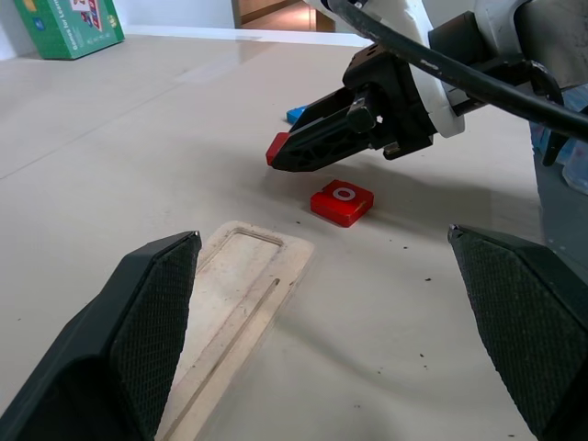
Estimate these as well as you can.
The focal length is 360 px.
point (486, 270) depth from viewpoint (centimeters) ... 8
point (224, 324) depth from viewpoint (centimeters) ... 17
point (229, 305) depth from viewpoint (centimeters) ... 18
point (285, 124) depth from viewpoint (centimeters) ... 34
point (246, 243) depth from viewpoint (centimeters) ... 22
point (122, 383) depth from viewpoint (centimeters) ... 6
